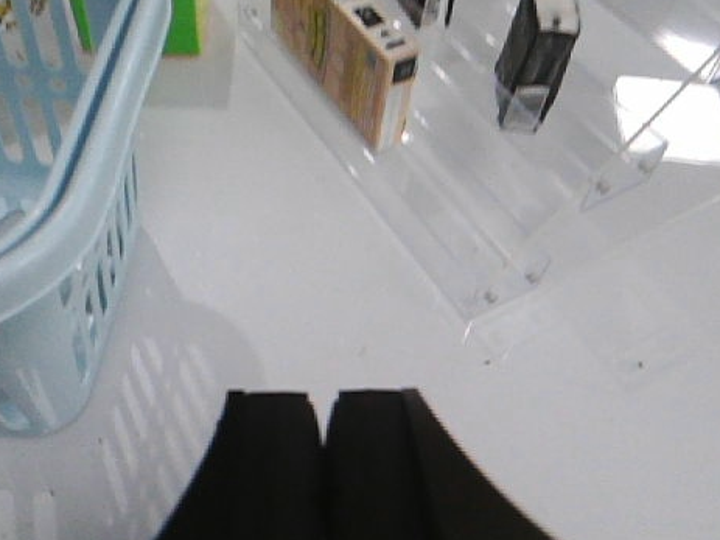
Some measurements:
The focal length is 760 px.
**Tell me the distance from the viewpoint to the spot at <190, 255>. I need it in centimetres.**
About 46.6 cm from the camera.

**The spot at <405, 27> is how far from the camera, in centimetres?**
Maybe 48.2 cm.

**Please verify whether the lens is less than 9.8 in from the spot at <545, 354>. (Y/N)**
N

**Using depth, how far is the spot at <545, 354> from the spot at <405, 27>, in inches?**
8.6 in

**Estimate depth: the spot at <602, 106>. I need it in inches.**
Close to 22.9 in.

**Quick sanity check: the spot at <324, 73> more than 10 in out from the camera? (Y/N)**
Y

